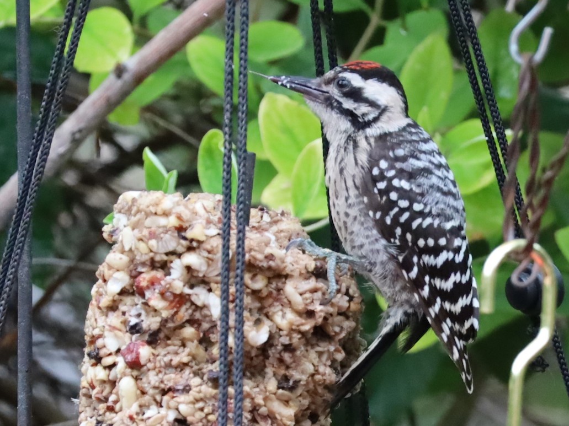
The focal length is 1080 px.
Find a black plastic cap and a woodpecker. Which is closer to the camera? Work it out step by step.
Black plastic cap: pixel (531, 291), depth ≈ 34.4 cm
Woodpecker: pixel (394, 211), depth ≈ 44.2 cm
Depths: 34.4 < 44.2
Closer to the camera: black plastic cap
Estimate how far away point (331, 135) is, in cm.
47.6
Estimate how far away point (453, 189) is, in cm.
46.0
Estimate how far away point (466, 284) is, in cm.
44.2
